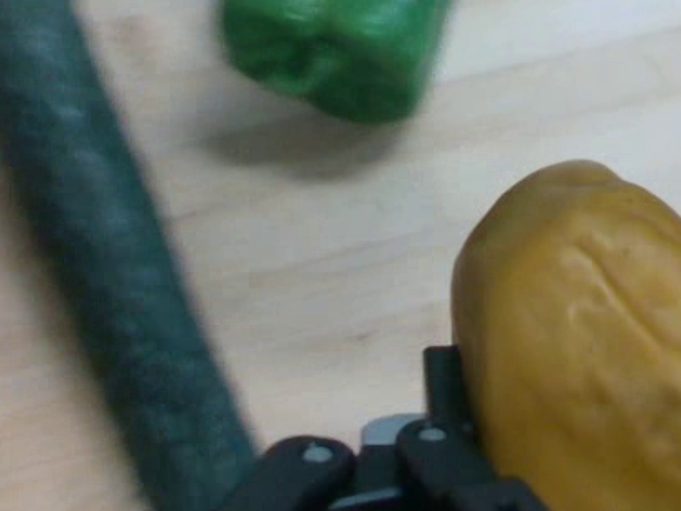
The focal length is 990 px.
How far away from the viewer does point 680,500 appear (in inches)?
5.39

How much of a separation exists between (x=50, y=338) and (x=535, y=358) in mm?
206

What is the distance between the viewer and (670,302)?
0.475 feet

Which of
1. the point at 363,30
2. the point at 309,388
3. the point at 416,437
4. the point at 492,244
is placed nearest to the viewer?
the point at 416,437

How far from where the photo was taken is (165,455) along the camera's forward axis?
0.276m

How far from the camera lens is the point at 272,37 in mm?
278

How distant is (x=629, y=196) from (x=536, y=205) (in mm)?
15

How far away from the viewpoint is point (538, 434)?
0.465 ft

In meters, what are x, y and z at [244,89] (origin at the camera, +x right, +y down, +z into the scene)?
(-0.031, -0.054, 0.327)

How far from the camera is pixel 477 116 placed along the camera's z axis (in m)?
0.326

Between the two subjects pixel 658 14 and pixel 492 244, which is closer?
pixel 492 244

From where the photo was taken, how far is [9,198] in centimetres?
32.1

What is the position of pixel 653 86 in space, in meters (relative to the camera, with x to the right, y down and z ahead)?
(0.105, -0.057, 0.328)

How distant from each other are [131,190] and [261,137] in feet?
0.170

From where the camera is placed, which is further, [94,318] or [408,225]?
[408,225]

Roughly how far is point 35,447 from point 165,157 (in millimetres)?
96

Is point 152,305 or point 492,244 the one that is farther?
point 152,305

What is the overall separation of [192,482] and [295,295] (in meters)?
0.069

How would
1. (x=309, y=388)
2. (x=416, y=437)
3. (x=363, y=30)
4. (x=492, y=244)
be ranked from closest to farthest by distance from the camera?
(x=416, y=437) → (x=492, y=244) → (x=363, y=30) → (x=309, y=388)

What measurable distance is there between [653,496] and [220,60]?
0.230 m

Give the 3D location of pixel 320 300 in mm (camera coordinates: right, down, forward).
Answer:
(-6, 14, 315)

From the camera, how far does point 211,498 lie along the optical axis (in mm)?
272

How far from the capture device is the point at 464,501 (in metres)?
0.112
